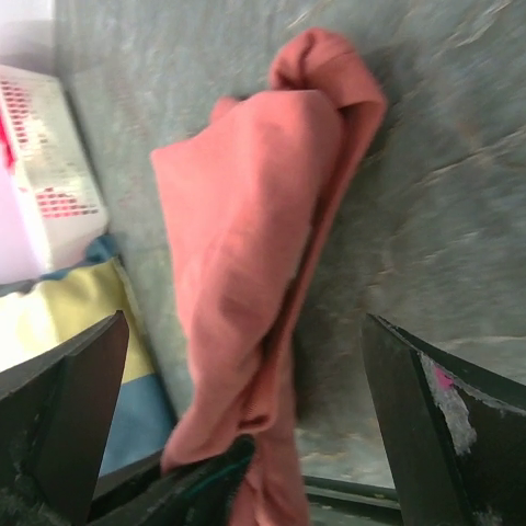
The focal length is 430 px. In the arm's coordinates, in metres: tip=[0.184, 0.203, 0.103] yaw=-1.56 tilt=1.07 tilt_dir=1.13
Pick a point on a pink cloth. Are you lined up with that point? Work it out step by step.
Pink cloth: pixel (253, 189)
Going straight down, the gripper lands at: (422, 260)
Gap right in the picture ≈ -0.037 m
Gap up in the picture ≈ 0.034 m
Picture right, in the arm's axes = (cos(yaw), sin(yaw)) = (cos(-1.56), sin(-1.56)) = (0.011, -1.000)
Picture up, in the arm's axes = (-sin(yaw), cos(yaw)) = (1.000, 0.011)
Move = gap right × picture right + gap up × picture up = -0.037 × (0.011, -1.000) + 0.034 × (1.000, 0.011) = (0.034, 0.037) m
Target = tip + move = (0.184, 0.203) + (0.034, 0.037) = (0.218, 0.240) m
Distance to move = √(0.034² + 0.037²) = 0.050 m
Lined up (within 0.02 m)? 0.050 ≥ 0.02, so no
